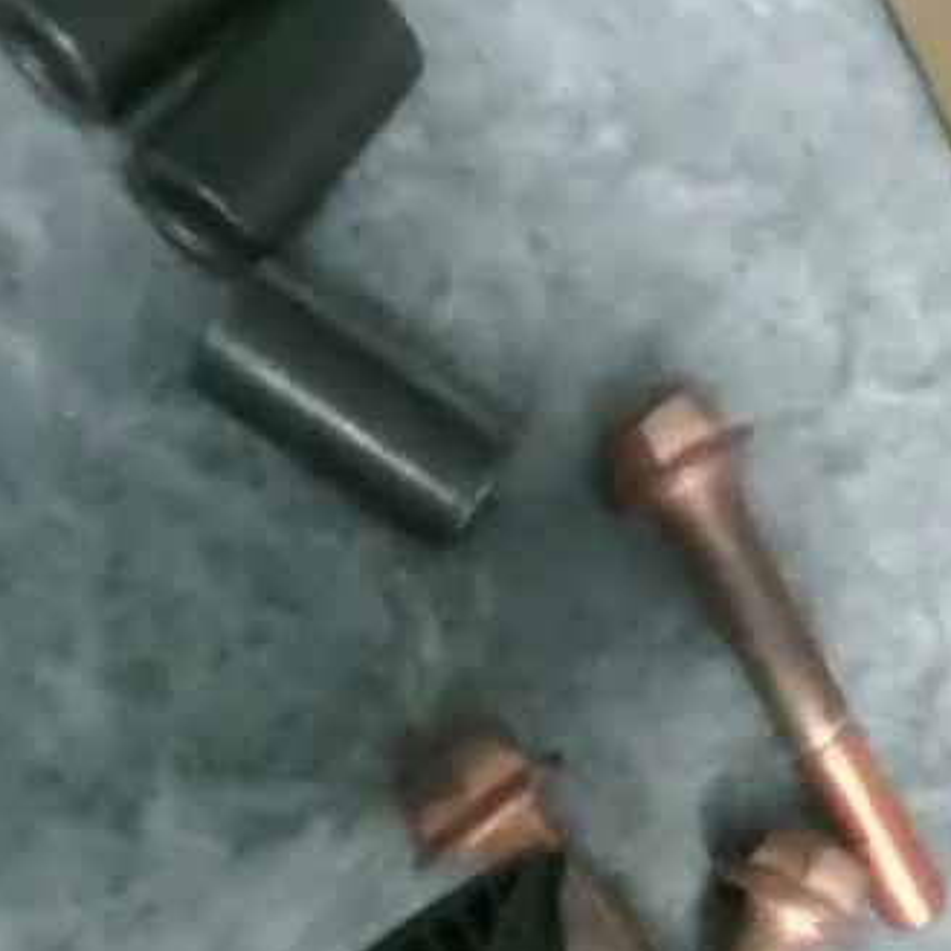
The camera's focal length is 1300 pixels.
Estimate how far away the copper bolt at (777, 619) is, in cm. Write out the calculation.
Physical size ≈ 6.8 cm
Edge pixels: (644, 413), (927, 851)
Size in the image = √((927 - 644)² + (851 - 413)²) = 521 px
Distance from the camera = focal length × physical size / size in the image = 1300 × 6.8 / 521 = 17.0 cm
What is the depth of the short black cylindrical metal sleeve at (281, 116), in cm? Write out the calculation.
Physical size ≈ 3.7 cm
Edge pixels: (167, 236), (390, 4)
Size in the image = √((390 - 167)² + (236 - 4)²) = 322 px
Distance from the camera = focal length × physical size / size in the image = 1300 × 3.7 / 322 = 14.9 cm
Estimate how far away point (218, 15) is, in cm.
14.8
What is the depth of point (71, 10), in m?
0.14
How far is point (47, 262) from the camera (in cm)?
14.6
